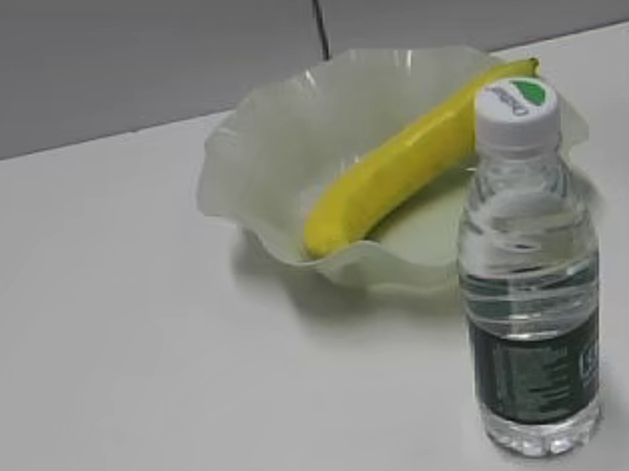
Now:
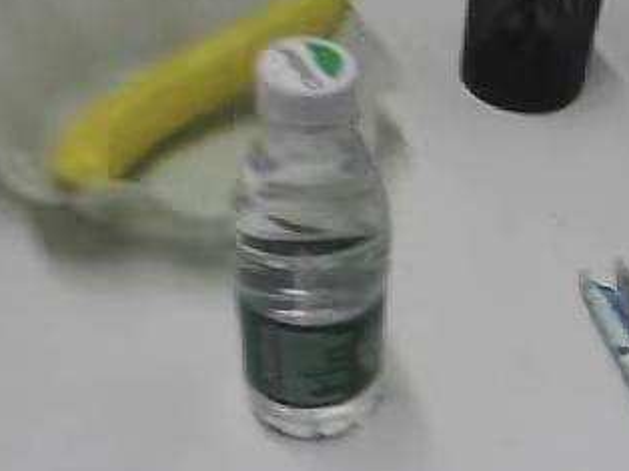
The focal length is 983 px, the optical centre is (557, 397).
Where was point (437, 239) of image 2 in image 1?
out of view
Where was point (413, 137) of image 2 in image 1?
[603, 186]
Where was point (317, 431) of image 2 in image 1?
[546, 449]
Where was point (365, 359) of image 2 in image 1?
[584, 375]
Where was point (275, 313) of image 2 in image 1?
[504, 333]
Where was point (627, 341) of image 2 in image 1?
out of view
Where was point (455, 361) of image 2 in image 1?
out of view
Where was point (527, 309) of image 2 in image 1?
out of view
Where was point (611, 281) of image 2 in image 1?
out of view
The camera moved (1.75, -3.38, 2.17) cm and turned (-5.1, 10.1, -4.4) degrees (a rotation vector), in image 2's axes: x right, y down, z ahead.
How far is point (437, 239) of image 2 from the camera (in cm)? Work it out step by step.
Match in image 1: out of view, so can't triangulate
Depth by eye: about 50.9 cm
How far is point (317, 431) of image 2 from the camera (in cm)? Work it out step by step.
Match in image 1: (546, 449)
Lens distortion: small
With the camera's turn undone = (546, 449) rotated by (5.1, -10.1, 4.4) degrees = (370, 354)
Shift in y = 354 - 431 = -77 px
Pixels from centre = 354 - 397 = -43 px
Depth = (focal length * move down - pixels from centre * move ahead) / shift = (983 * (-3.38) - (-43) * 2.17) / (-77) = (-3322.54 - (-93.31)) / (-77) = -3229.23 / (-77) = 41.9 cm
